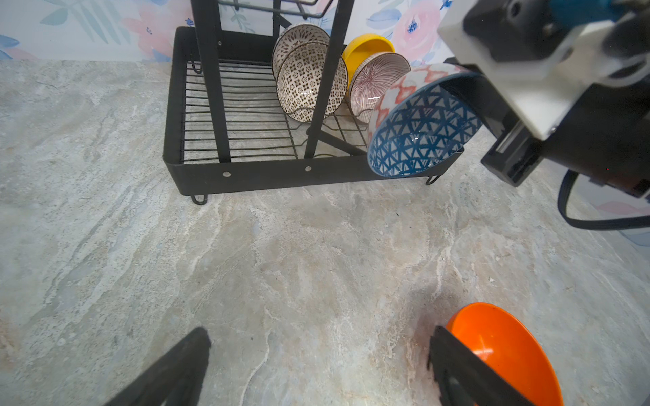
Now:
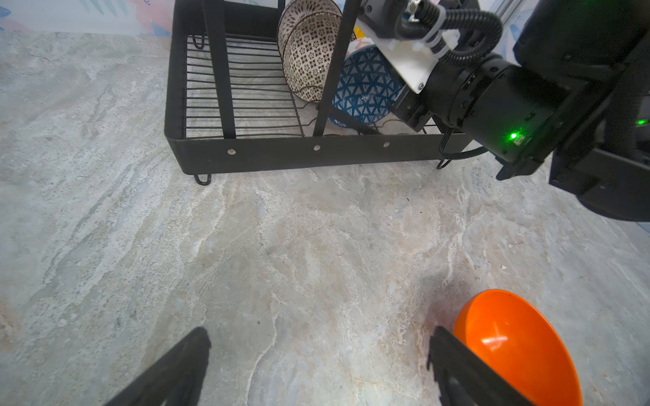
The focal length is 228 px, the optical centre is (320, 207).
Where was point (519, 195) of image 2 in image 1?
[506, 209]
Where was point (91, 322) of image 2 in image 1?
[89, 340]
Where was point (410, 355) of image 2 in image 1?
[400, 369]
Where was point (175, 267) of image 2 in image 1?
[171, 285]
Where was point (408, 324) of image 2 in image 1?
[398, 338]
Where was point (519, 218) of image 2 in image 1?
[506, 231]
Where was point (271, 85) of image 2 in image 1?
[266, 107]
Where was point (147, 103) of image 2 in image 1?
[147, 126]
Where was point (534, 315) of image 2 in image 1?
[517, 327]
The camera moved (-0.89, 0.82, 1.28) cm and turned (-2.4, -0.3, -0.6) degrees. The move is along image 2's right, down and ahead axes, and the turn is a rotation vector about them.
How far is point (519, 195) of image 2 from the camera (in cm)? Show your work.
Match in image 1: (506, 209)
Lens distortion: small
Without the rotation = (506, 209) rotated by (2.4, 0.3, 0.6) degrees = (508, 201)
Parallax in x = 508 - 519 = -11 px
Pixels from centre = 508 - 320 = 188 px
Depth = (focal length · move right - pixels from centre · move ahead) / parallax = (228 · (-0.89) - 188 · 1.28) / (-11) = (-202.92 - 240.64) / (-11) = -443.56 / (-11) = 40.3 cm
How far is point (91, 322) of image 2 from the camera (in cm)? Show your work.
Match in image 1: (89, 340)
Lens distortion: small, but non-square pixels can throw off triangulation
Estimated depth ≈ 19.8 cm
